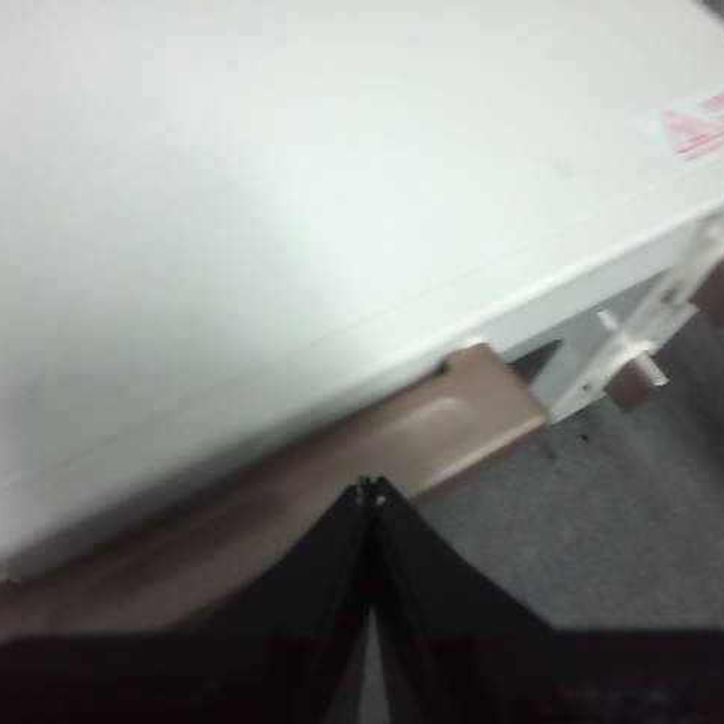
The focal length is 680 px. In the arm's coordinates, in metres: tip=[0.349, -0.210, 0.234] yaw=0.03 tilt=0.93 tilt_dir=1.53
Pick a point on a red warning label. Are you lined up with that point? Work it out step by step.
Red warning label: at (717, 118)
Where the gripper would land if it went straight down: (368, 551)
Offset right in the image ≈ 0.105 m
Offset up in the image ≈ 0.132 m
Image right, in the arm's axes = (cos(yaw), sin(yaw)) = (cos(0.03), sin(0.03)) = (1.000, 0.030)
Image up, in the arm's axes = (-sin(yaw), cos(yaw)) = (-0.030, 1.000)
Move = offset right * image right + offset up * image up = 0.105 * (1.000, 0.030) + 0.132 * (-0.030, 1.000) = (0.101, 0.135) m
Target = tip + move = (0.349, -0.210) + (0.101, 0.135) = (0.450, -0.075) m
Length of the move = sqrt(0.101^2 + 0.135^2) = 0.169 m
Lined up (within 0.02 m)? 0.169 >= 0.02, so no
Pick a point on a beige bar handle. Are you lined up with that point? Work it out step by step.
Beige bar handle: at (328, 483)
Where the gripper would land if it went straight down: (368, 551)
Offset right in the image ≈ -0.008 m
Offset up in the image ≈ 0.019 m
Image right, in the arm's axes = (cos(yaw), sin(yaw)) = (cos(0.03), sin(0.03)) = (1.000, 0.030)
Image up, in the arm's axes = (-sin(yaw), cos(yaw)) = (-0.030, 1.000)
Move = offset right * image right + offset up * image up = -0.008 * (1.000, 0.030) + 0.019 * (-0.030, 1.000) = (-0.009, 0.019) m
Target = tip + move = (0.349, -0.210) + (-0.009, 0.019) = (0.340, -0.191) m
Length of the move = sqrt((-0.009)^2 + 0.019^2) = 0.021 m
Lined up (within 0.02 m)? 0.021 >= 0.02, so no
